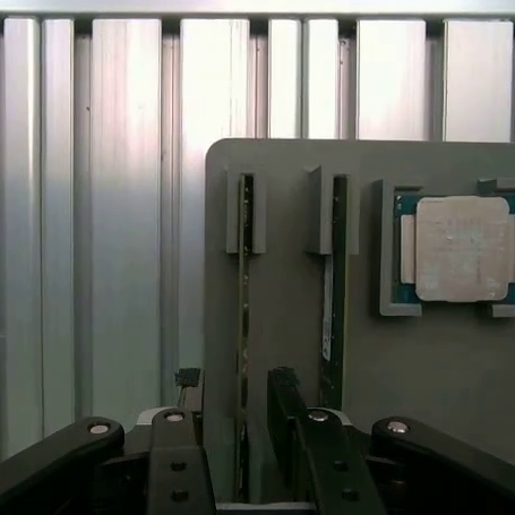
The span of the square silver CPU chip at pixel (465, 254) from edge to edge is 4 centimetres.
